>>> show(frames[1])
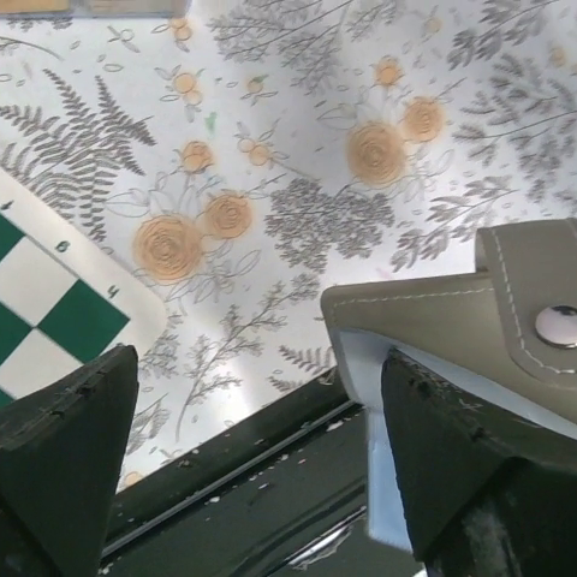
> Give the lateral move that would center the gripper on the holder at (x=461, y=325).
Roughly 53 mm to the right for the holder at (x=461, y=325).
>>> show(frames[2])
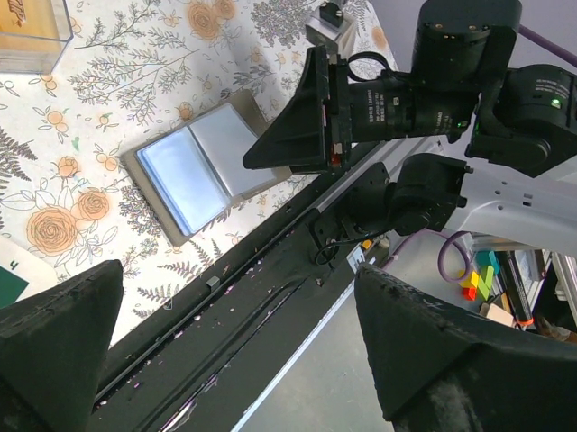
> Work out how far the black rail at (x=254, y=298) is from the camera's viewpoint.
Roughly 442 mm from the viewpoint.
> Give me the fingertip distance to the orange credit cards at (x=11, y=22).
About 277 mm straight-line.
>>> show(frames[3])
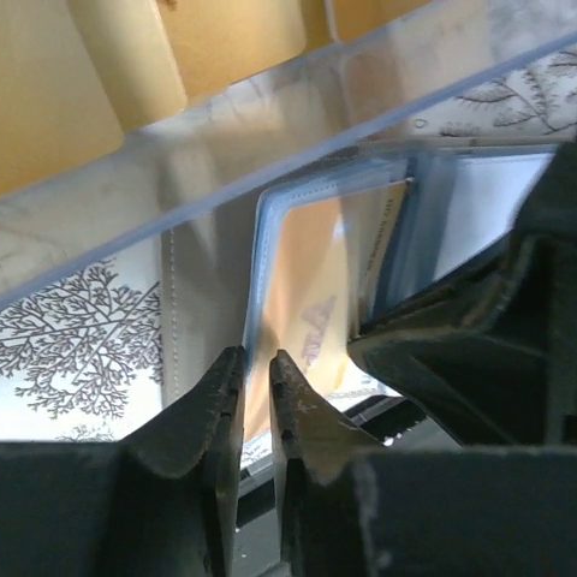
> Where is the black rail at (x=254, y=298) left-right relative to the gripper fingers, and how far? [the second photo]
18 mm to the right or so.
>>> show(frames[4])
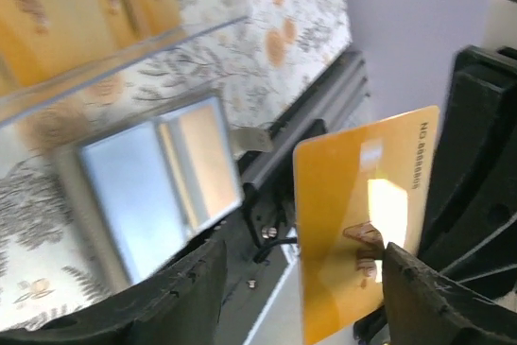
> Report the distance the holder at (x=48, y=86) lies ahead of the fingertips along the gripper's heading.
98 mm ahead.
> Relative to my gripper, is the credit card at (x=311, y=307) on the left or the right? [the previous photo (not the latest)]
The answer is right.
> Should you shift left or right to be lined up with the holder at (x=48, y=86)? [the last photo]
Left, judging by the image.
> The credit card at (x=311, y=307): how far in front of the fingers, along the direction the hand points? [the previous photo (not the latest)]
Approximately 25 mm.
